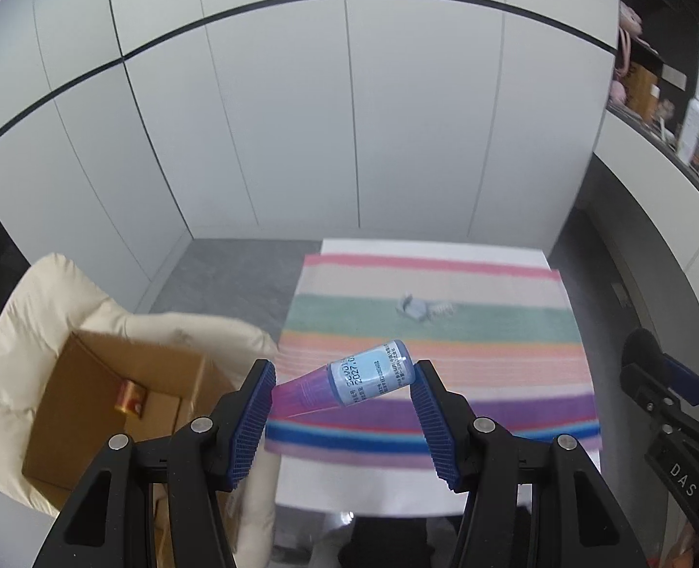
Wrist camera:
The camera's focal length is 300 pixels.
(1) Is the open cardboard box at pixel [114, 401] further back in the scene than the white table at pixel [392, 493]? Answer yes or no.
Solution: yes
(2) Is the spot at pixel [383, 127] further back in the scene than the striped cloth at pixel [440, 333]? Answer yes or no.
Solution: yes
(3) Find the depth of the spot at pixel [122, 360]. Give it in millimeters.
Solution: That's 369 mm.
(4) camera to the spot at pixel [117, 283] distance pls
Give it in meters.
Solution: 0.955 m, roughly.
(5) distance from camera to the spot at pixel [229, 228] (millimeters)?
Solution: About 1341 mm.
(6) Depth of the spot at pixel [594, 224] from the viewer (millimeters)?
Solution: I'd say 1375 mm.
